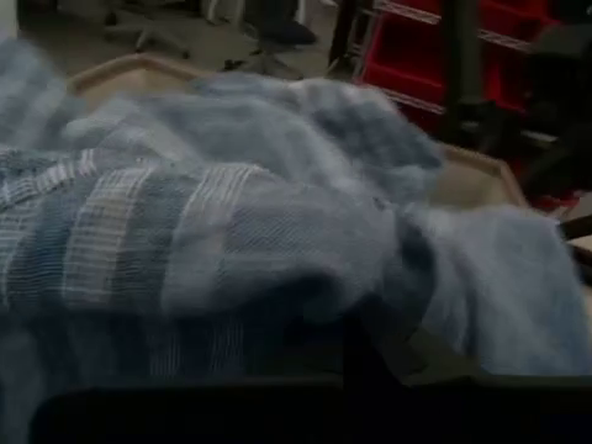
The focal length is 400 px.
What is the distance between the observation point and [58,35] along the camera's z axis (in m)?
2.779

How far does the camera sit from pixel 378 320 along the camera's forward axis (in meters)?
0.078

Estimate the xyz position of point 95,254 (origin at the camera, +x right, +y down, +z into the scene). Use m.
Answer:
(-0.043, 0.007, 0.086)

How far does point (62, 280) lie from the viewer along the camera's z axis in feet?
0.280

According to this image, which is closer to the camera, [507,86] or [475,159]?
[475,159]

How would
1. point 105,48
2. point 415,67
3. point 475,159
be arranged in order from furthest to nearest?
point 105,48
point 415,67
point 475,159

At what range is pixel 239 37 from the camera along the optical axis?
11.950 ft

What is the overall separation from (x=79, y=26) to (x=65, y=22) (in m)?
0.104

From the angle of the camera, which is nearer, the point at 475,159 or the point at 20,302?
the point at 20,302

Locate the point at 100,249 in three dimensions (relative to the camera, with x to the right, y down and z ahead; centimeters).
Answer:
(-4.2, 0.6, 8.7)

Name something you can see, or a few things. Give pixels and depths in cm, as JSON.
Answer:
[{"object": "cloth", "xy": [217, 222], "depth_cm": 8.5}]

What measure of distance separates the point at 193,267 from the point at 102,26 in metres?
3.711

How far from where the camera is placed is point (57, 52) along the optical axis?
2548mm

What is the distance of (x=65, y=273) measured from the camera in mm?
86

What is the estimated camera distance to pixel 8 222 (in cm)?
9.3

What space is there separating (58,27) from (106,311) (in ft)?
11.629

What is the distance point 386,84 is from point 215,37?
2.330 m

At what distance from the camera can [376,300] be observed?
3.43 inches
